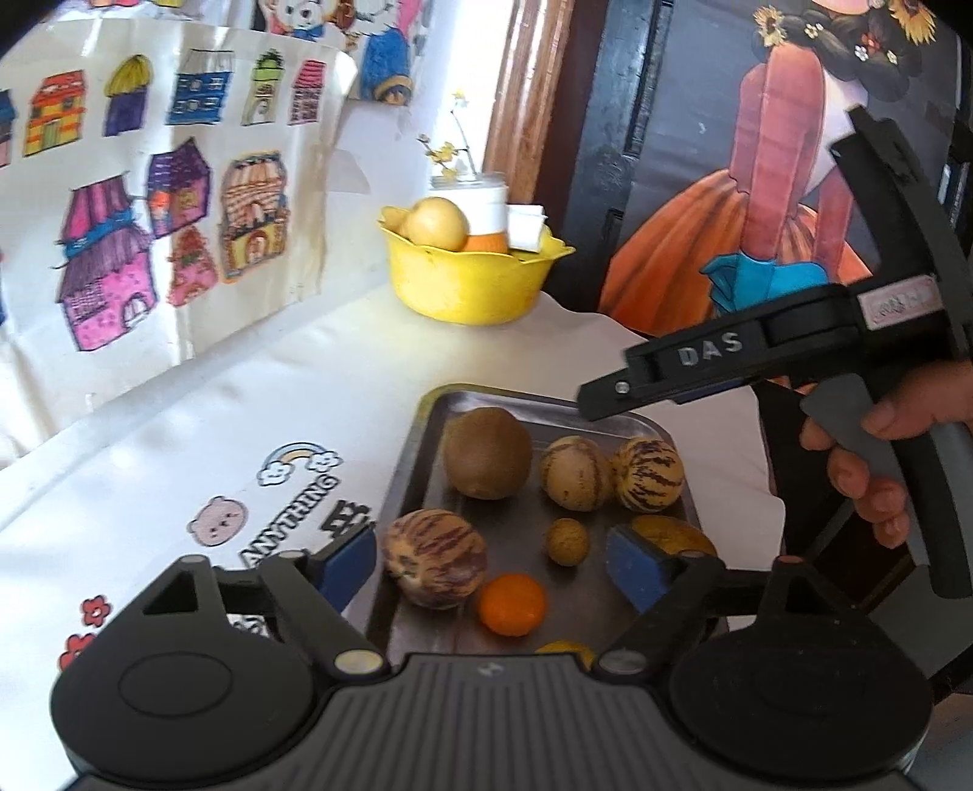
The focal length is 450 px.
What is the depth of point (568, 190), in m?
0.711
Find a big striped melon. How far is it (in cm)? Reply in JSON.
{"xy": [433, 557], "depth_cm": 20.3}
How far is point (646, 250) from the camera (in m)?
0.729
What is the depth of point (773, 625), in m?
0.060
